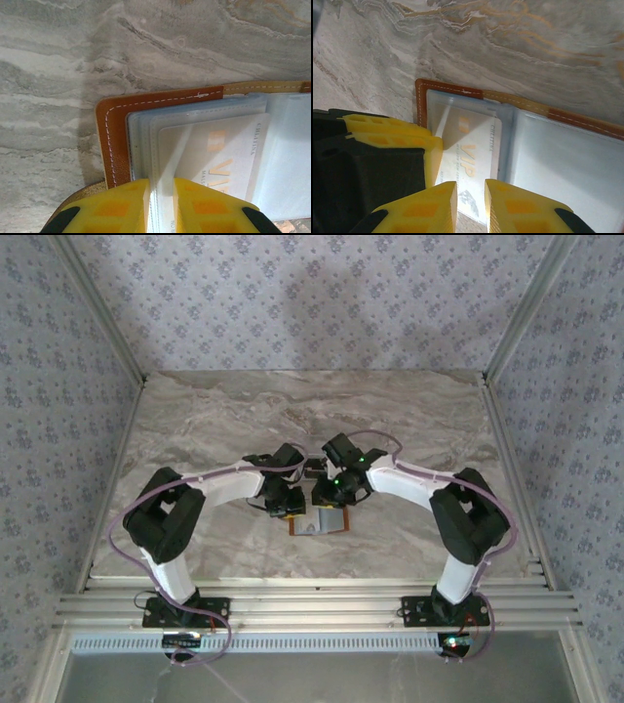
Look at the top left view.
> How do I reposition the tool tip sideways and up or down so it's aimed at the pale credit card located at (213, 155)?
Right 0.026 metres and up 0.015 metres
> how much further does the gripper need to advance to be level with the pale credit card located at (213, 155)
Approx. 0.006 metres
